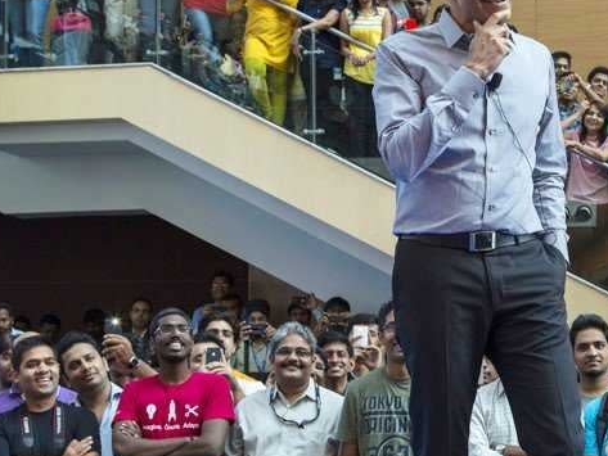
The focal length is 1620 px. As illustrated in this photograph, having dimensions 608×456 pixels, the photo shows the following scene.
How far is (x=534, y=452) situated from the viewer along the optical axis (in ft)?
10.6

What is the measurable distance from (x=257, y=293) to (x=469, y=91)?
11588mm

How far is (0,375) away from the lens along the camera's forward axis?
8.34 metres

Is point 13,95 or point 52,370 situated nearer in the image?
point 52,370

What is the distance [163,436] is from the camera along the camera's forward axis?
639 cm

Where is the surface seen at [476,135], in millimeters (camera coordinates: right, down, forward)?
(348, -187, 3274)

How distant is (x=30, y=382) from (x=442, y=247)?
138 inches

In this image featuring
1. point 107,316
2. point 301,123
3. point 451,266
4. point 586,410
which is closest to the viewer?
point 451,266

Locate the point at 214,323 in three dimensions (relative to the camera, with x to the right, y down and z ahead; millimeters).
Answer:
(-442, 467, 7966)

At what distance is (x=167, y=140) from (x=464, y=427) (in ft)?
28.7

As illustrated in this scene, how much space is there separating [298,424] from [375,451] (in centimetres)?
33

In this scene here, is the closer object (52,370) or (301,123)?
(52,370)

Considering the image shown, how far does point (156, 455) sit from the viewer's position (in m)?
6.29

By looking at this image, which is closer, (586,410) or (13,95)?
(586,410)

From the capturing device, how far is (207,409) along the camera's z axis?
642 cm

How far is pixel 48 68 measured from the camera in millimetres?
11672

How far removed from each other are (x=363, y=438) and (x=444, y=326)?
3.25 metres

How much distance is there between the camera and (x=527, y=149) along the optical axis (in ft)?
11.0

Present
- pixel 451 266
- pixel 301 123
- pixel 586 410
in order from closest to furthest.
pixel 451 266 < pixel 586 410 < pixel 301 123

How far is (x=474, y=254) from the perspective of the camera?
3249 millimetres

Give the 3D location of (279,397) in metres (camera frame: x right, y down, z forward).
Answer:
(-0.10, 0.69, 6.58)

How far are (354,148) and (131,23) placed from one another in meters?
1.81

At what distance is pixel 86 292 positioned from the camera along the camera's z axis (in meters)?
16.5
